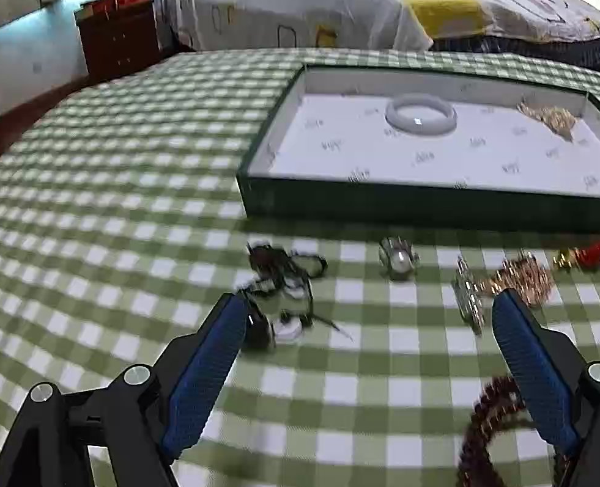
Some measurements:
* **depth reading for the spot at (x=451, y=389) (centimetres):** 15
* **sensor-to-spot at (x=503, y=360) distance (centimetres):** 16
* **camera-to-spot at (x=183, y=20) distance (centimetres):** 161
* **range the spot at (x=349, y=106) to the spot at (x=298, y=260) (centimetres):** 21
